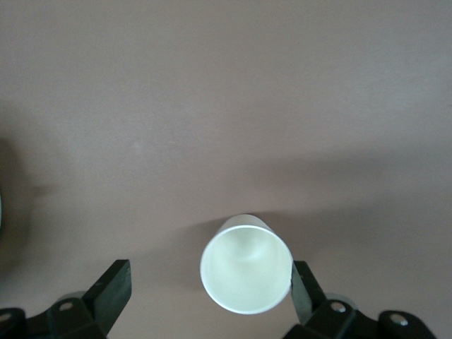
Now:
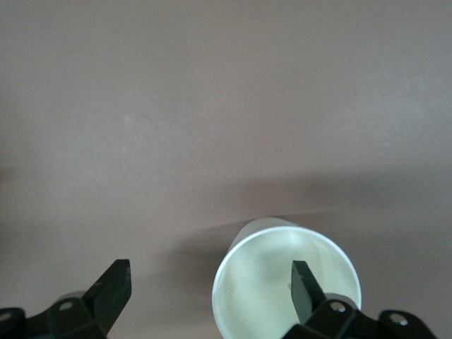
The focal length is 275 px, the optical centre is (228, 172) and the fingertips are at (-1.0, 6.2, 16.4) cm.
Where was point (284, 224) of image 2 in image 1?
[253, 223]
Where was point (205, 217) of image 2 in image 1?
[197, 214]
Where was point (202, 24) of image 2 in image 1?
[191, 72]
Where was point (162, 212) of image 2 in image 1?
[166, 212]
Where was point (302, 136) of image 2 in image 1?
[269, 153]
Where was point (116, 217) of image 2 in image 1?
[132, 216]
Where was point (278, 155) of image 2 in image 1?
[251, 168]
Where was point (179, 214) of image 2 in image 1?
[178, 212]
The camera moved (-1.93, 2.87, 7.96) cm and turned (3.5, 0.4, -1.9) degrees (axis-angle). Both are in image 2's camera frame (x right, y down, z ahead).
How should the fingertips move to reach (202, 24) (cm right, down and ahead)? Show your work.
In image 1: (191, 72)
Lens distortion: small
With the camera's turn undone = (191, 72) rotated by (-3.5, -0.4, 1.9) degrees = (193, 89)
Parallax in y = 89 − 24 = 65 px
Pixels from centre = 89 − 172 = -83 px
Depth = (focal length × move down − pixels from centre × move ahead) ÷ parallax = (275 × 2.87 − (-83) × 7.96) ÷ 65 = (789.25 − (-660.68)) ÷ 65 = 1449.93 ÷ 65 = 22.3 cm
Right of the camera ≈ -2.1 cm
Down from the camera ≈ -12.2 cm
From the fingertips = (right, down, depth) − fingertips = (-2.1, -12.2, 22.3) − (-1.0, 6.2, 16.4) = (-1.1, -18.4, 5.9) cm
Between the fingers? no
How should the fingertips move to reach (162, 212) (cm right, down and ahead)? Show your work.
In image 1: (166, 212)
Lens distortion: small
With the camera's turn undone = (166, 212) rotated by (-3.5, -0.4, 1.9) degrees = (162, 227)
Parallax in y = 227 − 212 = 15 px
Pixels from centre = 227 − 172 = 55 px
Depth = (focal length × move down − pixels from centre × move ahead) ÷ parallax = (275 × 2.87 − 55 × 7.96) ÷ 15 = (789.25 − 437.8) ÷ 15 = 351.45 ÷ 15 = 23.4 cm
Right of the camera = (x − centre x) × depth ÷ focal length = (162 − 228) × 23.4 ÷ 275 = -5.6 cm
Down from the camera = (y − centre y) × depth ÷ focal length = (212 − 172) × 23.4 ÷ 275 = 3.4 cm
From the fingertips = (right, down, depth) − fingertips = (-5.6, 3.4, 23.4) − (-1.0, 6.2, 16.4) = (-4.6, -2.8, 7.0) cm
Between the fingers? no
